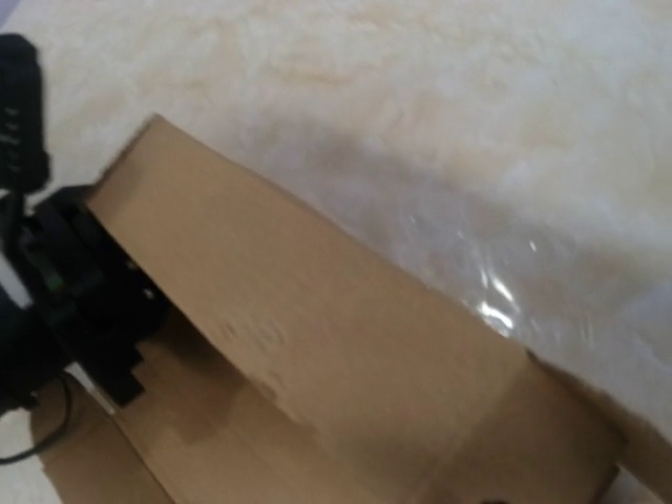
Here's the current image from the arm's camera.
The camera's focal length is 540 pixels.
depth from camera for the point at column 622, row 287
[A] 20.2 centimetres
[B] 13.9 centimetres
A
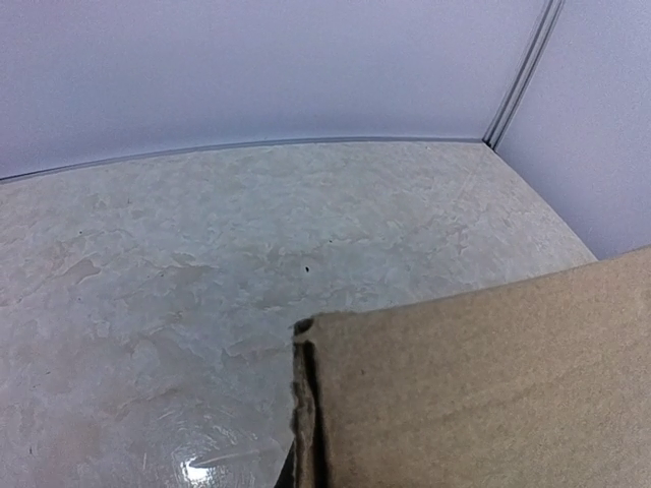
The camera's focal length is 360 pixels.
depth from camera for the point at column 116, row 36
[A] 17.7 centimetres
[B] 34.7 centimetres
B
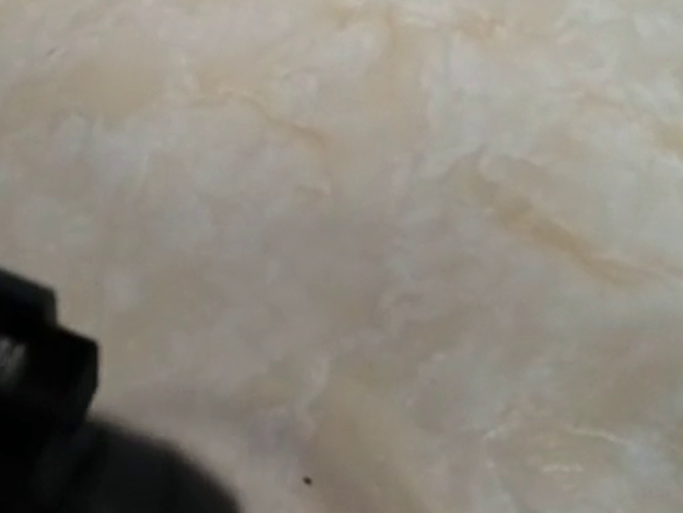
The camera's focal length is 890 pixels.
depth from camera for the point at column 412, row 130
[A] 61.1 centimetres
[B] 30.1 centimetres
B
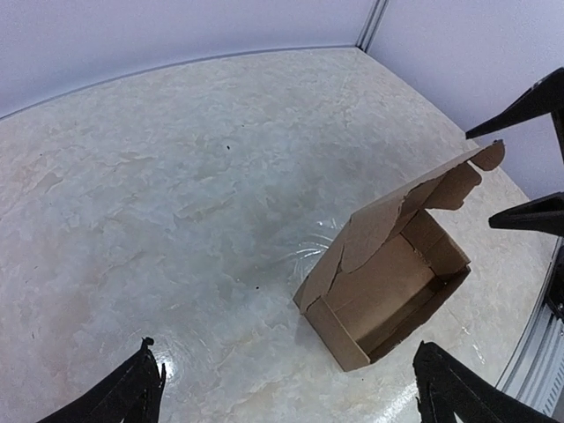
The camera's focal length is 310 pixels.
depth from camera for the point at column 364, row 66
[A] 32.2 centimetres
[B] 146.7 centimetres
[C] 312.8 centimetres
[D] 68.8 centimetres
D
